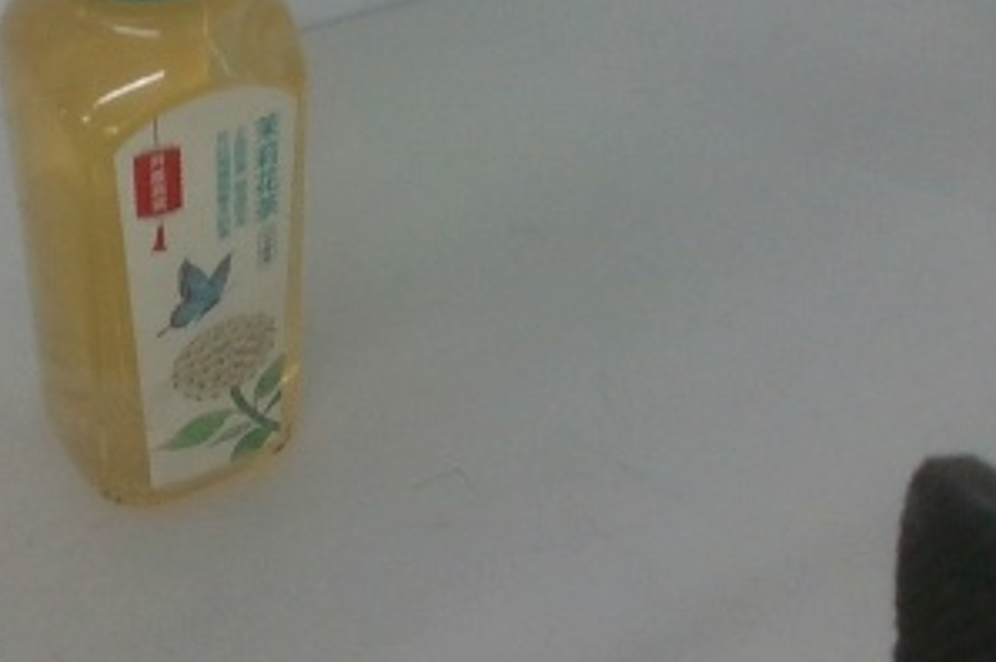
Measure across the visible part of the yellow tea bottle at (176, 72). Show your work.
Actual size ≈ 6.6 cm
Endpoints: (4, 97), (302, 54)
Size in pixels = √((302 − 4)² + (97 − 54)²) = 301 px
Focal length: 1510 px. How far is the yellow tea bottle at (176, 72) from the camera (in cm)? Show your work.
Depth = focal length × actual size ÷ size in pixels = 1510 × 6.6 ÷ 301 = 33.1 cm
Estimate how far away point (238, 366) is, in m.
0.377
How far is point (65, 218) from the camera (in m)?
0.337
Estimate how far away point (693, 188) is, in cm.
51.5
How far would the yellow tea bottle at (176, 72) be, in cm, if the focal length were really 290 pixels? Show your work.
Depth = focal length × actual size ÷ size in pixels = 290 × 6.6 ÷ 301 = 6.4 cm
